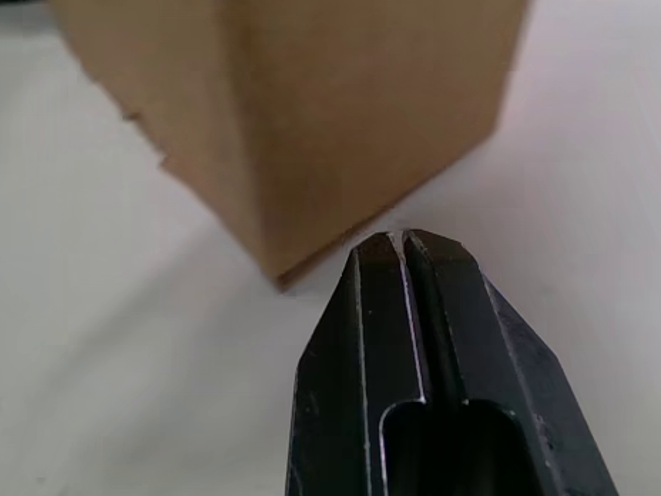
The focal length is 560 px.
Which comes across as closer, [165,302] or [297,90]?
[297,90]

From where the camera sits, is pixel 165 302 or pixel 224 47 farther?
pixel 165 302

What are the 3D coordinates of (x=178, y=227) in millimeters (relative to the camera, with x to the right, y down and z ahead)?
(-33, -5, 121)

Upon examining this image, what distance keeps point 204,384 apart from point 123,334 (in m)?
0.021

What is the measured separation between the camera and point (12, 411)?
101mm

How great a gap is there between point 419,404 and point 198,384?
0.051 meters

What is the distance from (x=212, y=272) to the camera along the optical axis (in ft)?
0.373

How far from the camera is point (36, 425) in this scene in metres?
0.099

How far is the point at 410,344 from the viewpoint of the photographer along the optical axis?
66 millimetres

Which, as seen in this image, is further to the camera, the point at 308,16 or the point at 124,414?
the point at 124,414

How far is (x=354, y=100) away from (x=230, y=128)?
20 mm

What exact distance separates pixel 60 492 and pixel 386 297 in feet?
0.211

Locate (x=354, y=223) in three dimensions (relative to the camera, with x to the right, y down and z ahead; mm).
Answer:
(5, -5, 112)

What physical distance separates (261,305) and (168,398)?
23 mm

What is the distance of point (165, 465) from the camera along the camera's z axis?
0.092 meters

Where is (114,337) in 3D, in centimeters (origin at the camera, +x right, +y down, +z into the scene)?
(-4.1, 1.7, 10.8)

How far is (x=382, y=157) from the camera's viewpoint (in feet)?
0.344

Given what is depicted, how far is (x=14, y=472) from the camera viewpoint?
9.5cm

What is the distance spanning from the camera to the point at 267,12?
0.068 m

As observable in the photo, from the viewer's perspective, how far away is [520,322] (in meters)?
0.070
